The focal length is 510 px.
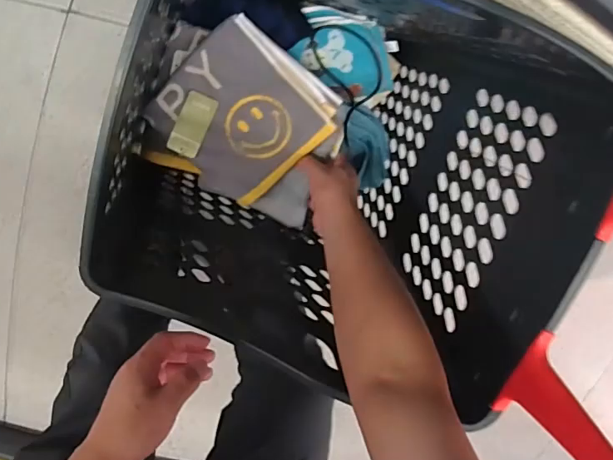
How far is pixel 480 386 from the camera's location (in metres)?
0.513

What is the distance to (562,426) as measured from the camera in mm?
417

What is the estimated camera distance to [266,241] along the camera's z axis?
0.757 m

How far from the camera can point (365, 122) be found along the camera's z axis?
2.538ft

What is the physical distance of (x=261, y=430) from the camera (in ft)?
1.890

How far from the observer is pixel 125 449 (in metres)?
0.348
